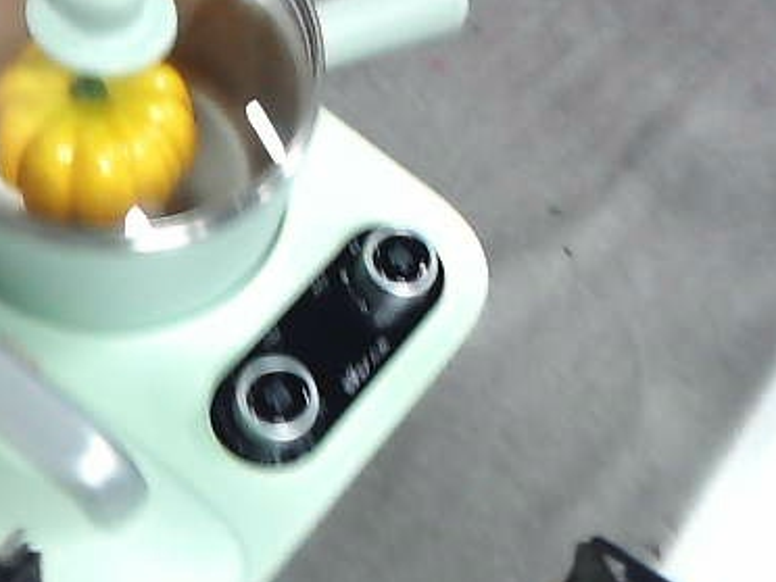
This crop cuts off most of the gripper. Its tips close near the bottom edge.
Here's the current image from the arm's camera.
Where along the depth axis is the pumpkin, counting from the camera? A rough figure will do.
359 millimetres or so.
sideways and vertical correction to aim the gripper at the pumpkin? A rough figure will do.
Go 83 millimetres to the left and 14 millimetres up.
